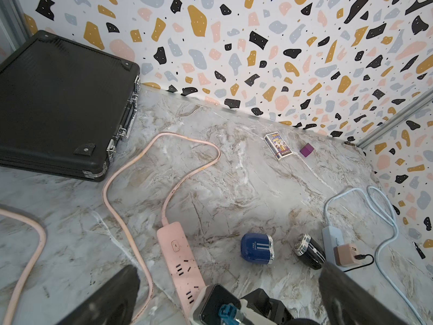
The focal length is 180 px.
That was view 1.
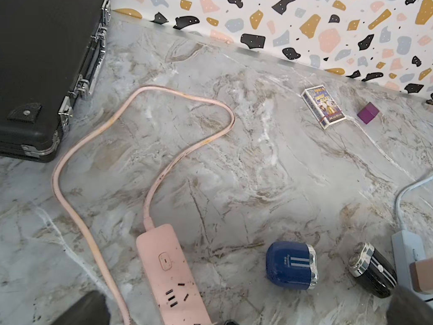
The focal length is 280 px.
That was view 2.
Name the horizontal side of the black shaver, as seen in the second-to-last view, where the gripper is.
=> Left
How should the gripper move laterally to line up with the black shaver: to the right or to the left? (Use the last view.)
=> Right
